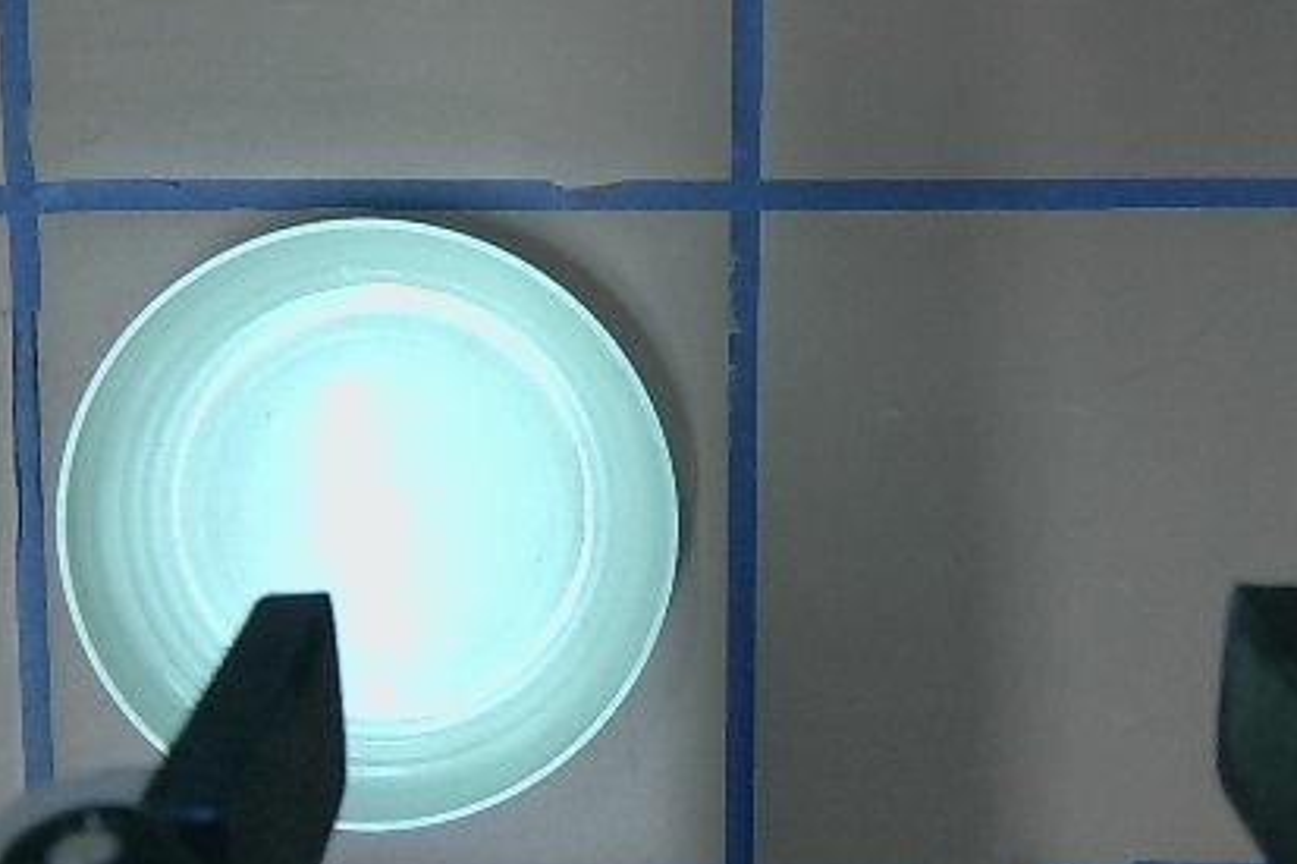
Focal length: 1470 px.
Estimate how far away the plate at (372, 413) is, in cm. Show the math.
Physical span ≈ 19.9 cm
Edge pixels: (85, 394), (655, 636)
Span in pixels = sqrt((655 - 85)^2 + (636 - 394)^2) = 619 px
Depth = focal length * physical span / span in pixels = 1470 * 19.9 / 619 = 47.3 cm
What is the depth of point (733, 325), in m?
0.49
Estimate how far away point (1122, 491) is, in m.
0.50
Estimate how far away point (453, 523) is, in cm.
48.6
